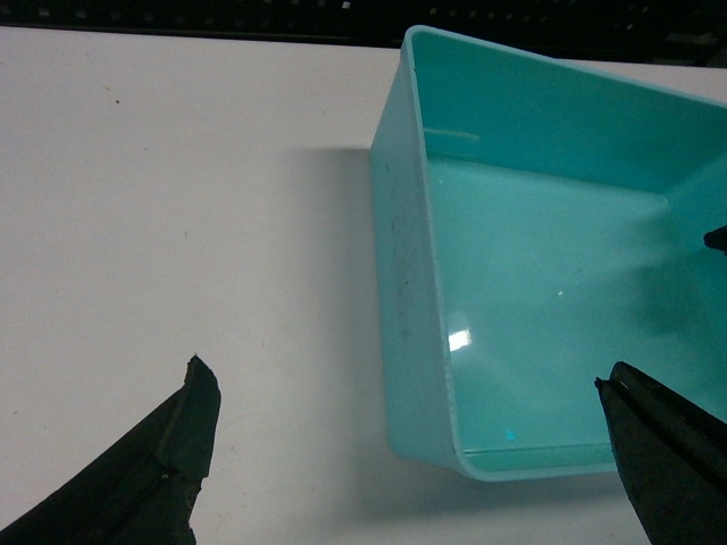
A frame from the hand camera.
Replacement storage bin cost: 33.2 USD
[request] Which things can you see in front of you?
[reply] I can see a turquoise open container, a pale tabletop, dark gripper fingers and a dark perforated strip at the back.
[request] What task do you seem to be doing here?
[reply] I seem to be reaching towards an open container on a table, perhaps to pick something up or put something down, though the exact task isn't clear.
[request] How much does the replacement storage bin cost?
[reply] 33.2 USD
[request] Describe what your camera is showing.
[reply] A turquoise open-topped container sits on a pale surface, with dark gripper fingers reaching in from the lower edge and a dark strip along the top.
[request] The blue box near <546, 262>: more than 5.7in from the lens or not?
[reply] Yes
